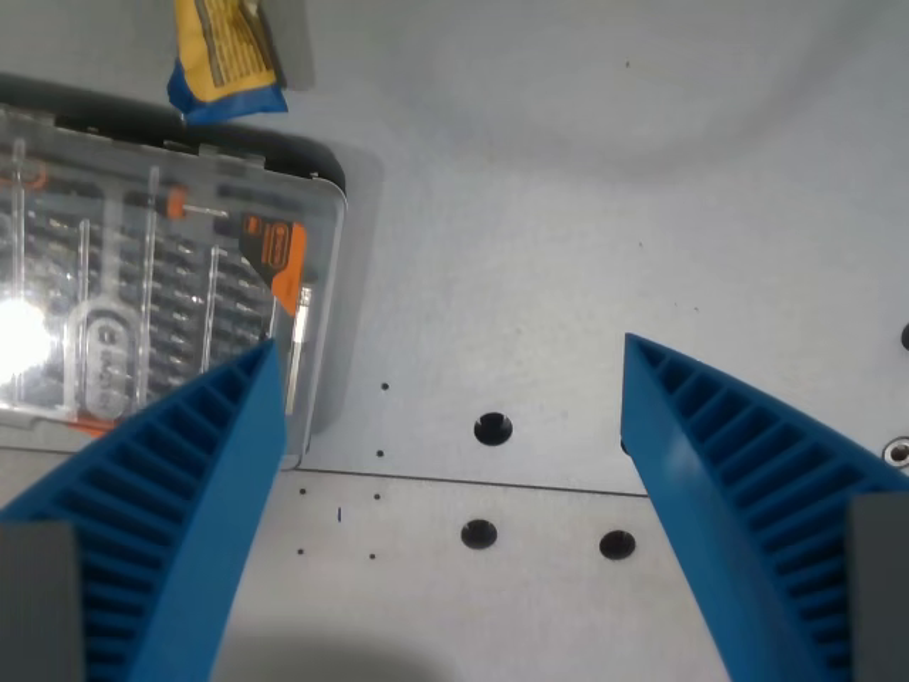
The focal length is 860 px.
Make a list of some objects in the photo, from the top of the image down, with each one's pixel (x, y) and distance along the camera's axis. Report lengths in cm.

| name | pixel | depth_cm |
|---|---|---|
| yellow blue snack wrapper | [225, 68] | 30.7 |
| clear plastic screwdriver kit | [128, 272] | 34.8 |

